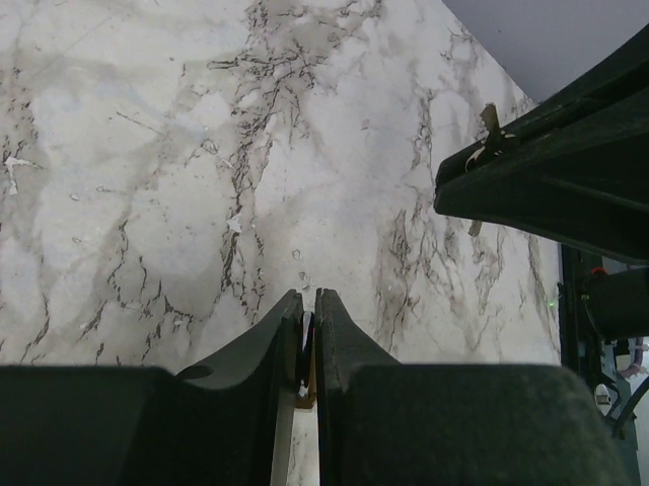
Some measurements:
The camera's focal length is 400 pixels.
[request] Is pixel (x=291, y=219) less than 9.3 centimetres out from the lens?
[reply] no
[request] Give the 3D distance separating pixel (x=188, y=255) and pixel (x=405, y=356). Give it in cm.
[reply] That's roughly 14.1 centimetres.
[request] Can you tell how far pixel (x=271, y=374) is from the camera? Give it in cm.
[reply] I'd estimate 8.2 centimetres.
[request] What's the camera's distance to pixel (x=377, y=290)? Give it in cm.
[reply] Approximately 24.4 centimetres.
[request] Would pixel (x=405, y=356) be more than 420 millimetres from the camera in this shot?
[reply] no
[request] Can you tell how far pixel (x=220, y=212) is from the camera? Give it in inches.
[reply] It's roughly 7.8 inches from the lens.
